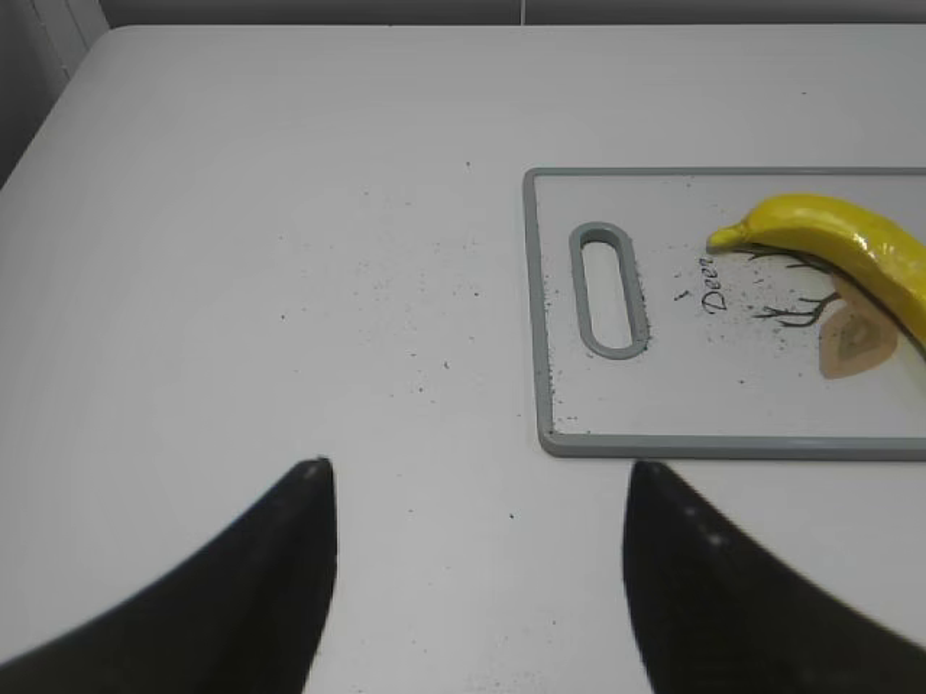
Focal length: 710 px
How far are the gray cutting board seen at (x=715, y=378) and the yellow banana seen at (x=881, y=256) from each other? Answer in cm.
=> 12.4 cm
